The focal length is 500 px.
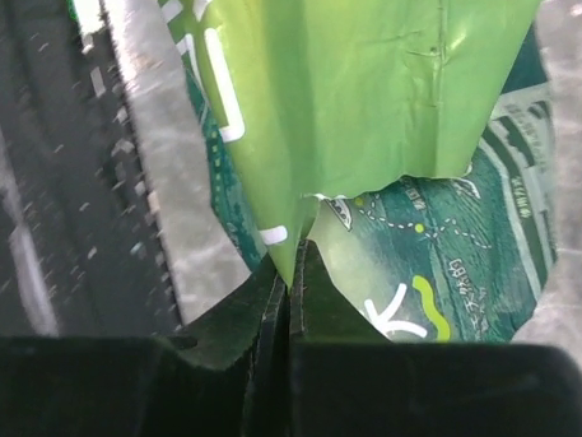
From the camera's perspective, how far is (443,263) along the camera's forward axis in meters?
0.157

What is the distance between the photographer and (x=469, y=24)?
133 millimetres

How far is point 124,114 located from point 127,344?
0.788 feet

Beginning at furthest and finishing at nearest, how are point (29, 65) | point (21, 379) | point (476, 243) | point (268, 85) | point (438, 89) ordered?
1. point (29, 65)
2. point (476, 243)
3. point (438, 89)
4. point (268, 85)
5. point (21, 379)

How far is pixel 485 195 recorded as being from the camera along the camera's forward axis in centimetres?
16.4

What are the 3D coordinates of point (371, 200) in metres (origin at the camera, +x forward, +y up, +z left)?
(0.150, 0.005, -0.024)

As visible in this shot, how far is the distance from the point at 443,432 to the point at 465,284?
0.137 metres

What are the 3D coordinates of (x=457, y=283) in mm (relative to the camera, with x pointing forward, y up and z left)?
(159, -21, -53)

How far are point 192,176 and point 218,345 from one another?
198 millimetres

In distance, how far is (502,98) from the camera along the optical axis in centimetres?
17.4

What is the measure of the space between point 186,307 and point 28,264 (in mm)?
83

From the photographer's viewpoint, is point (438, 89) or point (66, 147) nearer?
point (438, 89)

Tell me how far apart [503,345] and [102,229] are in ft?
0.838

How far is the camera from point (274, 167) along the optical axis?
0.362 feet

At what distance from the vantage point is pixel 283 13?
11.3cm

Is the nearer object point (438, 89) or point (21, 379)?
point (21, 379)

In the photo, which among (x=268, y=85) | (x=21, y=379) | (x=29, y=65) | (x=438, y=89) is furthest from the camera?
(x=29, y=65)

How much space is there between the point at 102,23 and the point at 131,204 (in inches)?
3.60

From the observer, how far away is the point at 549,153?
179 mm

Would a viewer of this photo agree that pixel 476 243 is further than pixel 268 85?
Yes

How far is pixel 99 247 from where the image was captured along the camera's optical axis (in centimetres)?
26.5

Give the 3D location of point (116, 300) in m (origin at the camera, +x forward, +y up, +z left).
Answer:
(0.271, -0.043, 0.092)

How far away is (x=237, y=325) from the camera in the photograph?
0.281 feet
